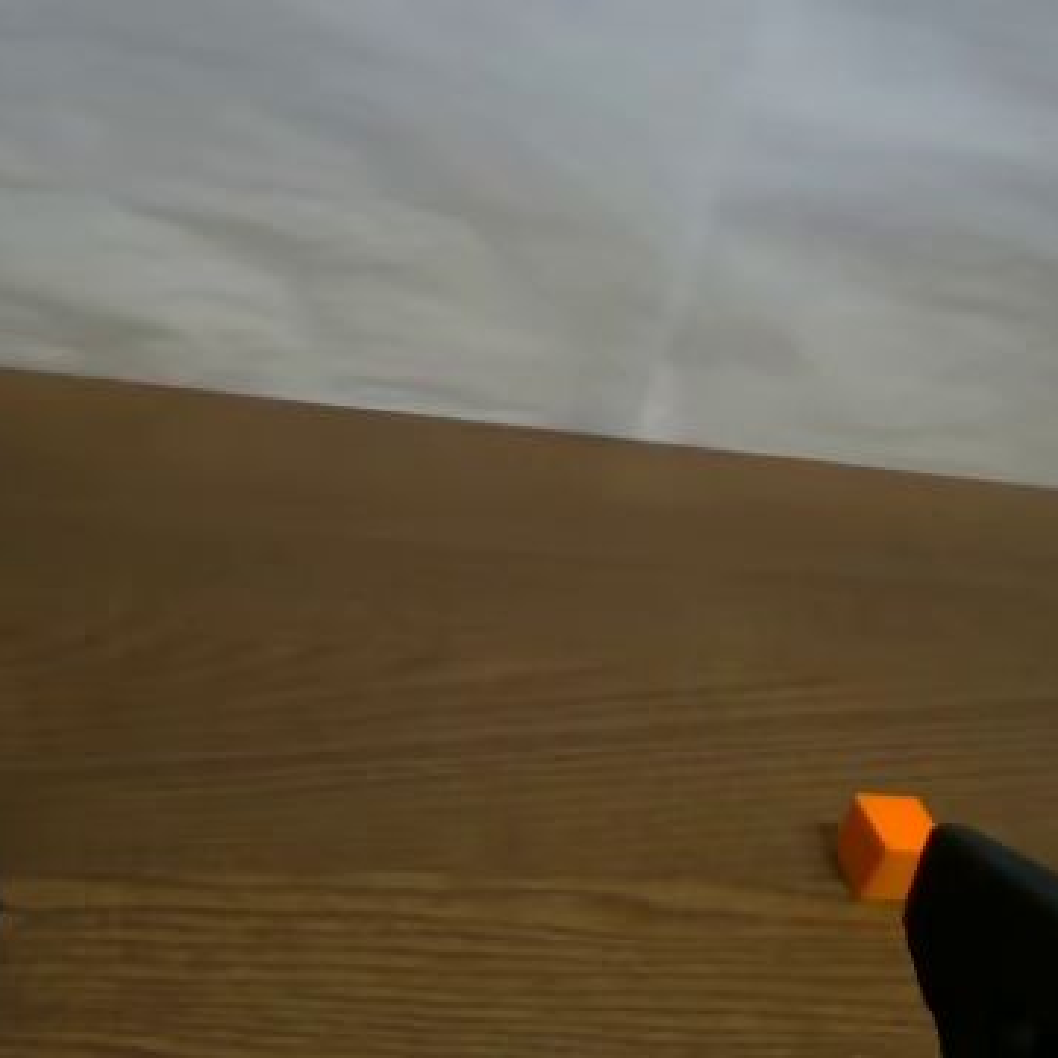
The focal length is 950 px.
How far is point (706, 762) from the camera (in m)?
0.389
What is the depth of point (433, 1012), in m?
0.274
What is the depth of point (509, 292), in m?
0.611
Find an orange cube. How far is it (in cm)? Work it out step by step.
Pixel: (889, 821)
Edge pixels: (886, 797), (886, 897)
Apparent size = 897 - 797 = 100 px
Physical size: about 3.5 cm
Distance = focal length * physical size / apparent size = 950 * 3.5 / 100 = 33.2 cm
